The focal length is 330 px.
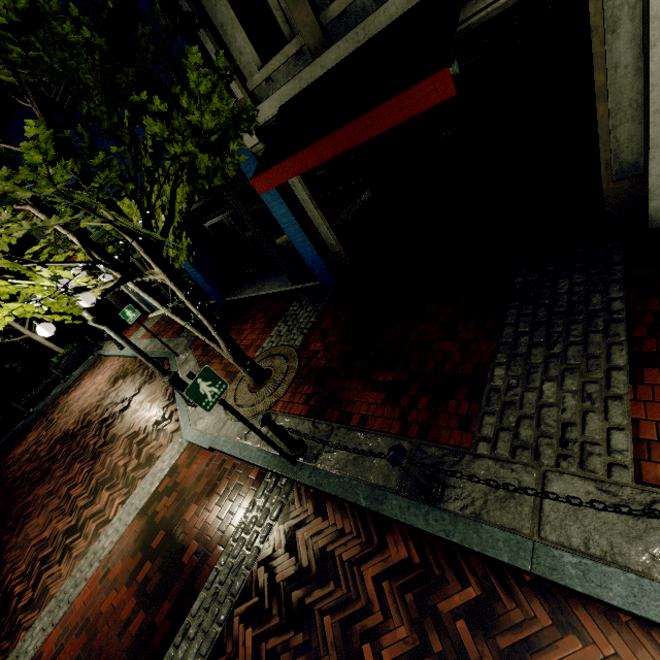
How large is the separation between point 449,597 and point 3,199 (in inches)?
188

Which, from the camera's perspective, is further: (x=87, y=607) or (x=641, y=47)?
(x=87, y=607)

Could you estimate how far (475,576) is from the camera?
2865 mm

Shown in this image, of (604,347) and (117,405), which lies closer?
(604,347)

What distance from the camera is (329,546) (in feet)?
12.2

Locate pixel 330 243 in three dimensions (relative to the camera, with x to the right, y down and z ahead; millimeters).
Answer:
(12, -1972, 7559)

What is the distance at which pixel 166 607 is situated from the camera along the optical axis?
13.9 feet

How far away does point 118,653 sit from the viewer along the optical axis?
4.12 metres

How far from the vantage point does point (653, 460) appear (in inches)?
107

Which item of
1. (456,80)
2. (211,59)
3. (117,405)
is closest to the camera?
(456,80)

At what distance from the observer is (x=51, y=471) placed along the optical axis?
9133 mm

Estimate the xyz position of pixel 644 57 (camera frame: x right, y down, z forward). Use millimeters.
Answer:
(3308, -2874, 3477)

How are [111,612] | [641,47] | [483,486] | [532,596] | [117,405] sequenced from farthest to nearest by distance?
[117,405]
[111,612]
[641,47]
[483,486]
[532,596]

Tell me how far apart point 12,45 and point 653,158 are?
6.38 meters

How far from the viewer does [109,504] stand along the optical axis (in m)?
6.53

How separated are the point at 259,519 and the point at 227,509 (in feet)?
2.28

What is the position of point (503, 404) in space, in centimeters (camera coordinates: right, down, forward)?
(193, 83, 366)

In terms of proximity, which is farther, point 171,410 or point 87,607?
point 171,410

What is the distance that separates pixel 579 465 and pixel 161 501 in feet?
20.2

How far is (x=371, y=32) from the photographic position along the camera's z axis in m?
4.17

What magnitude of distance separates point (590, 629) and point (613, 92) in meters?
5.28

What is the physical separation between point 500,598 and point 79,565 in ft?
22.0

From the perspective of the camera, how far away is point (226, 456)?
5.71 meters
